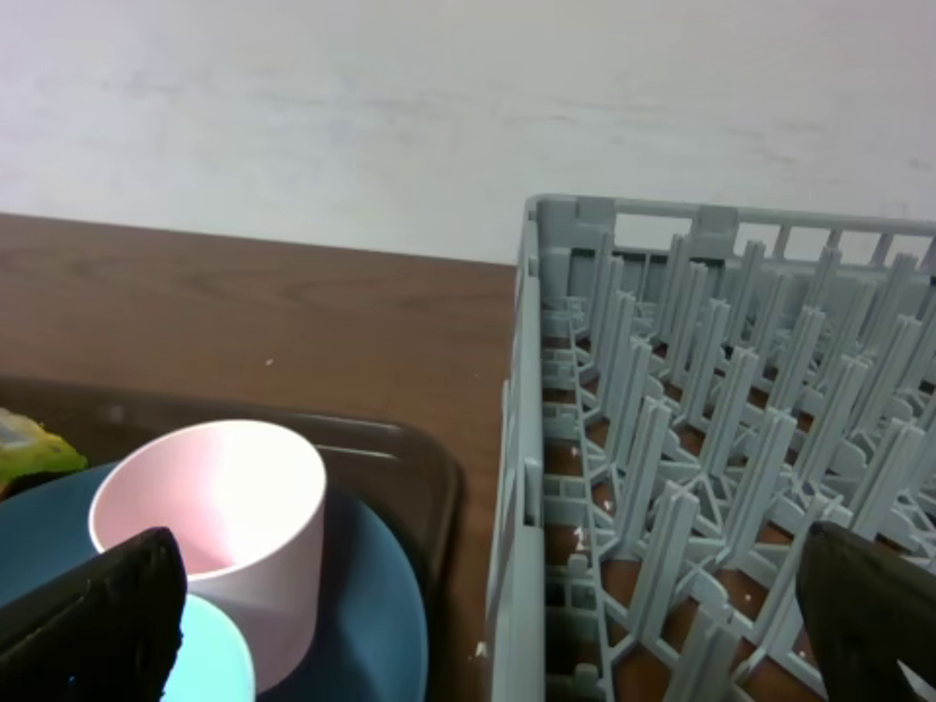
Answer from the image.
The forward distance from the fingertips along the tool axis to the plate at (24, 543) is 12.3cm.
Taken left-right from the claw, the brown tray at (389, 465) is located 5.1cm to the left.
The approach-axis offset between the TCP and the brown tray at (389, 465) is 22.6cm.
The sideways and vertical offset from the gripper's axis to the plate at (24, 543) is 18.2cm to the left and 10.5cm down.
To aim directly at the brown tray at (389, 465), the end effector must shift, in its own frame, down.
